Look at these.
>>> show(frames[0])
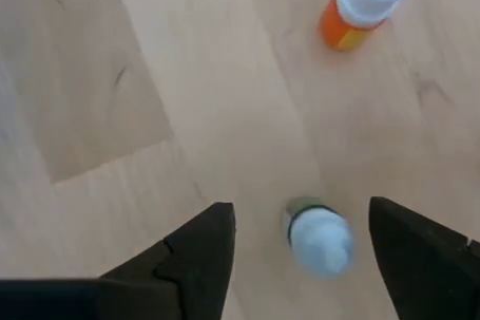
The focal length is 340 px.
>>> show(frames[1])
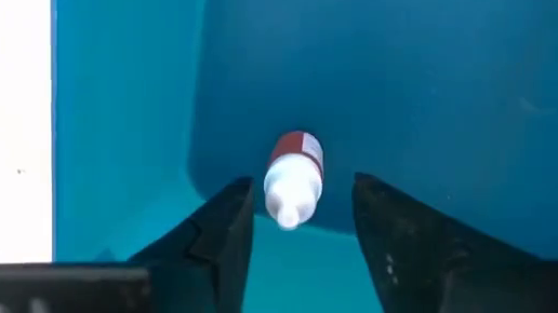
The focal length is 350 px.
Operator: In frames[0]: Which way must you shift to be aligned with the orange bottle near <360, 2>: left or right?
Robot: right
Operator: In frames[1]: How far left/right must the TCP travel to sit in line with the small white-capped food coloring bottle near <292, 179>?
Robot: left by 0.3 centimeters
